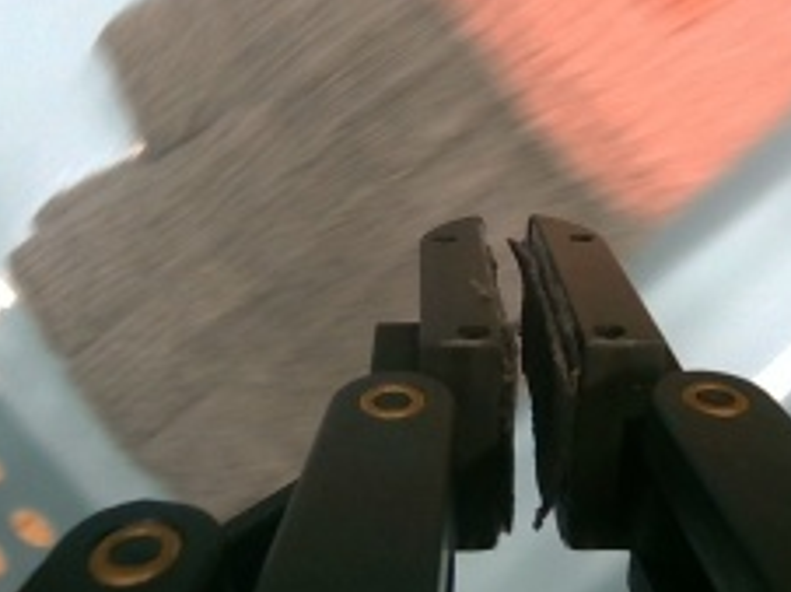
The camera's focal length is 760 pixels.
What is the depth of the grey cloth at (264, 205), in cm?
16.5
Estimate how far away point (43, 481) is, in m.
0.154
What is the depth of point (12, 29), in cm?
16.3
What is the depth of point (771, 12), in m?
0.165
